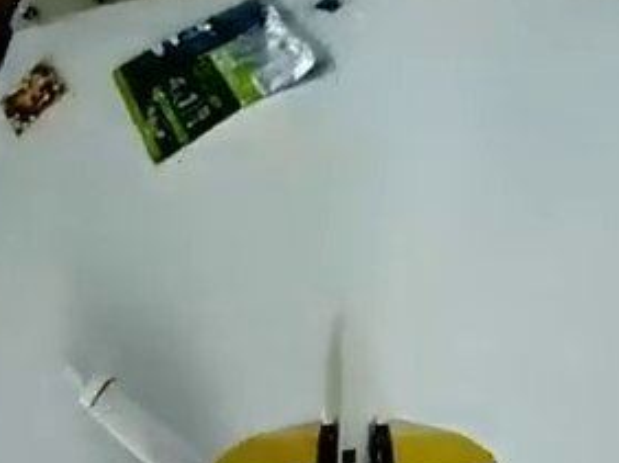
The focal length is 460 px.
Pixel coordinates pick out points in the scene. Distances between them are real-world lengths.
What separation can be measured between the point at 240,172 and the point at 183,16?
17.5 cm

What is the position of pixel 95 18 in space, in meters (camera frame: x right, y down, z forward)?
(-0.215, -0.205, 0.388)

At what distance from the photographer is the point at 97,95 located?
1.160ft

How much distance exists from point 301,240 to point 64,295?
0.575 feet

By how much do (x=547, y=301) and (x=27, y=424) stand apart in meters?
0.372

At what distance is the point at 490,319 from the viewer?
0.276 m

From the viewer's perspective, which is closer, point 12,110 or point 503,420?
point 503,420

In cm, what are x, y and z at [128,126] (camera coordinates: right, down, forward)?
(-14.4, -8.1, 34.0)

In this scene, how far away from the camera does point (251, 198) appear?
313mm

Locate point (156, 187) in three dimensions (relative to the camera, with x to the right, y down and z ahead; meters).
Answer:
(-0.110, -0.031, 0.321)

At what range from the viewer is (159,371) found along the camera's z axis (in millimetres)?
277

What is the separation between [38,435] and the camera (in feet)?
0.867

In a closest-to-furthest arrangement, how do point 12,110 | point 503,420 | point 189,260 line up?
point 503,420, point 189,260, point 12,110

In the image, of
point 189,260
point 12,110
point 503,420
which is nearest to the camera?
point 503,420

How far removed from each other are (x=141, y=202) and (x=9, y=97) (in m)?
0.202

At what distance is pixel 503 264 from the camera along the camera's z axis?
11.31 inches

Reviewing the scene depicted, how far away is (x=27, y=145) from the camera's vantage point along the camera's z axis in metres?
0.343

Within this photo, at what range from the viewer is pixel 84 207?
1.049ft

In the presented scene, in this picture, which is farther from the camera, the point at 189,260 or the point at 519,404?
the point at 189,260

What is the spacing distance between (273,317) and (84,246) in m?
0.148

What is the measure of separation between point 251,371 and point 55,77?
31.2cm

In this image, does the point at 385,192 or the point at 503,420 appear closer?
the point at 503,420

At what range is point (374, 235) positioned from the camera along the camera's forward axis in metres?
0.299
